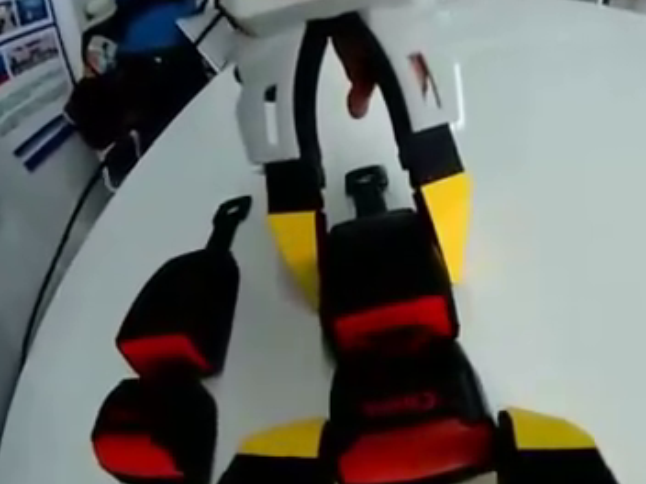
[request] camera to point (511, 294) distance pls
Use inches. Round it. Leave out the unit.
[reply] 6
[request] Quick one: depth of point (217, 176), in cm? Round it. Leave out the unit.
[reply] 34
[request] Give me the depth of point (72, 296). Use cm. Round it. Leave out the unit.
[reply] 27
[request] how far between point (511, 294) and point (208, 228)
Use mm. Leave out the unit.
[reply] 209
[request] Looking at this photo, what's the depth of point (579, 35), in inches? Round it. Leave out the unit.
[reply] 19
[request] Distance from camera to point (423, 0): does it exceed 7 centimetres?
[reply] Yes
